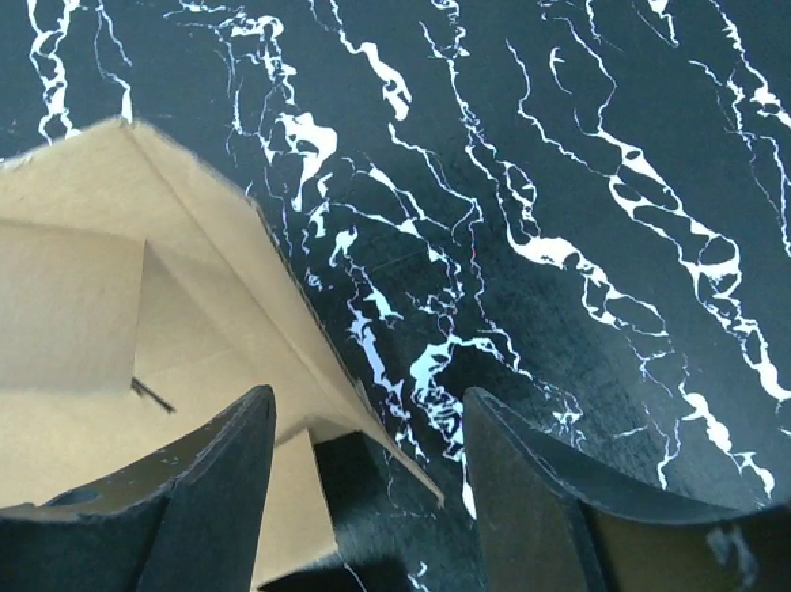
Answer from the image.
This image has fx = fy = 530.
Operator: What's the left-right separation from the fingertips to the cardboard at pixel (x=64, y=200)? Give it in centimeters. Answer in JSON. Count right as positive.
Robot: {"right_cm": -8.4}
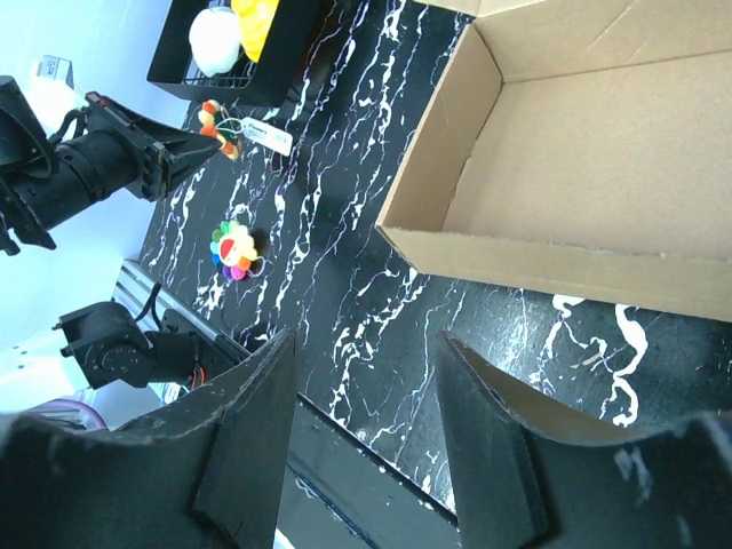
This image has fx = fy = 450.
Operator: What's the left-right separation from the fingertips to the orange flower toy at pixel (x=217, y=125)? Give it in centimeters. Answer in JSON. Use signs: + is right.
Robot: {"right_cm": -16.7}
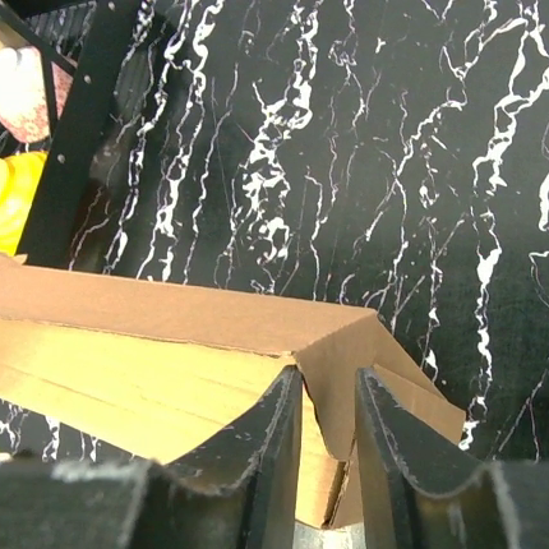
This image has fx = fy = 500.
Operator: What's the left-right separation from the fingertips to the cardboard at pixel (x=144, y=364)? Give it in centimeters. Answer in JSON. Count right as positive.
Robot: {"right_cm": -8.9}
